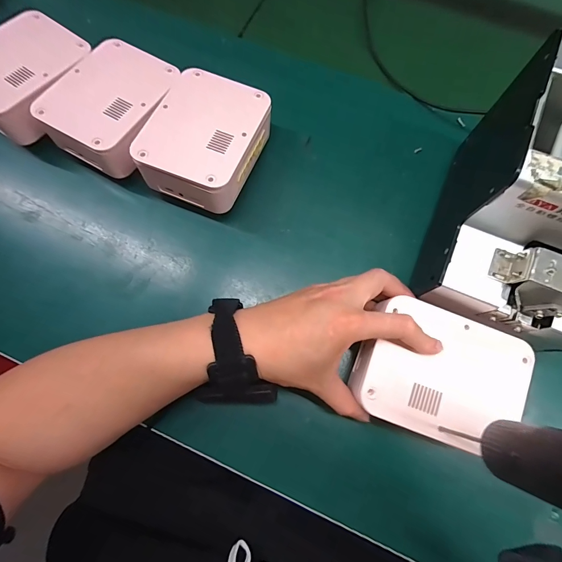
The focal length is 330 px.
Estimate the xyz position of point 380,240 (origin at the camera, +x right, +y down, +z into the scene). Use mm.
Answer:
(103, -41, 338)

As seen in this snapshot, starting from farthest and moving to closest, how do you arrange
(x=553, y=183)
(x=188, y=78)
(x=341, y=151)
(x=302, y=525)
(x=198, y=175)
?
(x=302, y=525) > (x=341, y=151) > (x=188, y=78) > (x=198, y=175) > (x=553, y=183)

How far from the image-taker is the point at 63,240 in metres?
0.350

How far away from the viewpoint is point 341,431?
0.309m

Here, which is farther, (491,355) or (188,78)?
(188,78)

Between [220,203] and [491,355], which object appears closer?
[491,355]

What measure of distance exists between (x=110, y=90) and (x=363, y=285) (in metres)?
0.315

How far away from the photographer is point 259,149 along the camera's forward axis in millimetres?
346

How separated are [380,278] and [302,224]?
0.361 feet

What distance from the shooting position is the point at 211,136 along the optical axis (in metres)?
0.308

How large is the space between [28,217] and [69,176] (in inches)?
2.41

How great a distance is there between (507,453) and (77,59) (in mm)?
484

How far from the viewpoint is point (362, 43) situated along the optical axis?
42.1cm

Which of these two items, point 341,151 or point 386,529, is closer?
point 386,529

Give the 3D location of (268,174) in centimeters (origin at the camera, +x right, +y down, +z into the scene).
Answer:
(-1.4, -11.5, 35.4)

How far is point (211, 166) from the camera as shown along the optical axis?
0.966ft

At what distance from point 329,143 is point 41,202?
0.322 m

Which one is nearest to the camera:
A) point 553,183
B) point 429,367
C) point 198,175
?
point 553,183

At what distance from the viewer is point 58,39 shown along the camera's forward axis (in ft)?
1.134

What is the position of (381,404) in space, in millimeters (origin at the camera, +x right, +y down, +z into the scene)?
(78, 96, 253)

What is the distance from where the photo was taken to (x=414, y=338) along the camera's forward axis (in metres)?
0.238

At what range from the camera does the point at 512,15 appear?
487mm

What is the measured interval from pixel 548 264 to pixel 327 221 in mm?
187
